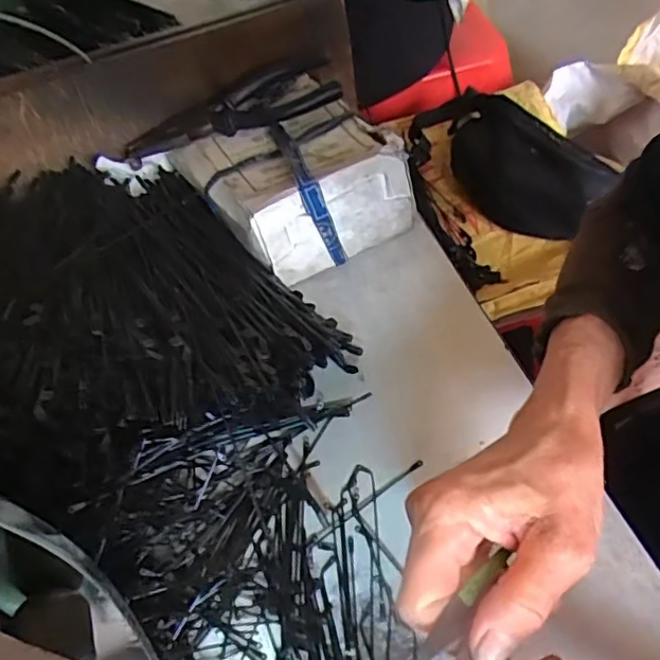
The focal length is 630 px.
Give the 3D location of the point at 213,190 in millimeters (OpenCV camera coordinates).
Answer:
(-85, -102, 458)

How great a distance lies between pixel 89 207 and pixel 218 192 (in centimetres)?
10.2

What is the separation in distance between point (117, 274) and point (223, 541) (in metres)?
0.193

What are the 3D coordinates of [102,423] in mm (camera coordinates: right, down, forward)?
(-130, 53, 360)

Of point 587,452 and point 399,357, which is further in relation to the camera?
point 399,357

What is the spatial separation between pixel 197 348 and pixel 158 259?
3.32 inches

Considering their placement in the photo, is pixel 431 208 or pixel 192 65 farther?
pixel 431 208

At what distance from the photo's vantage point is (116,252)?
0.437 metres

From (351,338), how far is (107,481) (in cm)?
17.1

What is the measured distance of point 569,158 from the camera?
0.712 metres

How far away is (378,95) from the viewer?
1.036m

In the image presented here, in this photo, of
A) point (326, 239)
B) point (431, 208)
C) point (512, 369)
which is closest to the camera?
point (512, 369)

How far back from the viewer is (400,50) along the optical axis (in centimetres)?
98.0

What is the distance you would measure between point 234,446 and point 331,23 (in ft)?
1.201

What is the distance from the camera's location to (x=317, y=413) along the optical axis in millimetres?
396

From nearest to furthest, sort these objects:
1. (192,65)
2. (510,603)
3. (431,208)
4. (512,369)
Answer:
1. (510,603)
2. (512,369)
3. (192,65)
4. (431,208)

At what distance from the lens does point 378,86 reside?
1.016 m

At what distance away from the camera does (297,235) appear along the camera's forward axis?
16.85 inches

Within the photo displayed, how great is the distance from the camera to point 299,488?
1.191ft

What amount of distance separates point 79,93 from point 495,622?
18.61 inches

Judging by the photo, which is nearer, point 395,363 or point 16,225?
point 395,363

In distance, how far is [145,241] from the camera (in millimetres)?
445

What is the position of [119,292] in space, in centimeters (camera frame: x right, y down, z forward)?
(-14.1, -2.5, 42.2)
